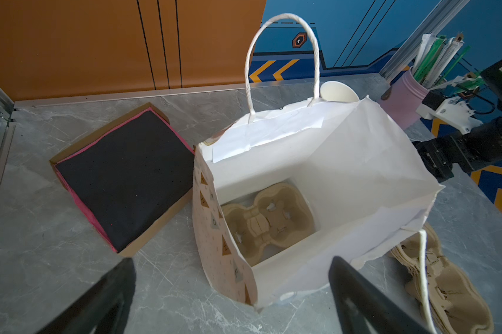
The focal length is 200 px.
Should the gripper head left in the camera's view if it wants to get sideways closer to the pulp cup carrier?
A. yes
B. no
B. no
Judged from the camera's view, is the sentence 'the pulp cup carrier is not on the gripper's left' false or true?
A. true
B. false
A. true
Suppose a robot must pull the black napkin near (129, 178), not push it, so it ends up further off-centre in the image. Which side of the black napkin near (129, 178) should the gripper hold, left or right?
A. left
B. right
A. left
